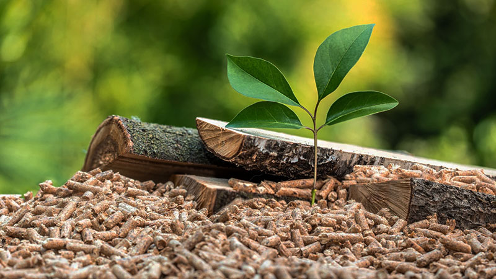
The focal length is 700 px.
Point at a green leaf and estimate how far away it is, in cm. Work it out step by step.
Pixel: (339, 56)
Edge pixels: (317, 91), (366, 24)
Size in the image = √((366 − 317)² + (91 − 24)²) = 83 px
True size ≈ 6.1 cm
Distance from the camera = focal length × true size / size in the image = 700 × 6.1 / 83 = 51.4 cm
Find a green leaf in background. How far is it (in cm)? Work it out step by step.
Pixel: (266, 116)
Edge pixels: (225, 125), (297, 116)
Size in the image = √((297 − 225)² + (125 − 116)²) = 73 px
True size ≈ 5.3 cm
Distance from the camera = focal length × true size / size in the image = 700 × 5.3 / 73 = 50.8 cm
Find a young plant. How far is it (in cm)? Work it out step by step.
Pixel: (325, 81)
Edge pixels: (225, 126), (392, 97)
Size in the image = √((392 − 225)² + (126 − 97)²) = 169 px
True size ≈ 12.4 cm
Distance from the camera = focal length × true size / size in the image = 700 × 12.4 / 169 = 51.4 cm
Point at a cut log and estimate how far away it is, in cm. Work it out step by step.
Pixel: (153, 151)
Edge pixels: (91, 142), (252, 173)
Size in the image = √((252 − 91)² + (173 − 142)²) = 164 px
True size ≈ 13.4 cm
Distance from the camera = focal length × true size / size in the image = 700 × 13.4 / 164 = 57.2 cm
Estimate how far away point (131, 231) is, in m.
0.457
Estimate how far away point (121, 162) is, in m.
0.569
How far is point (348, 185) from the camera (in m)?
0.530
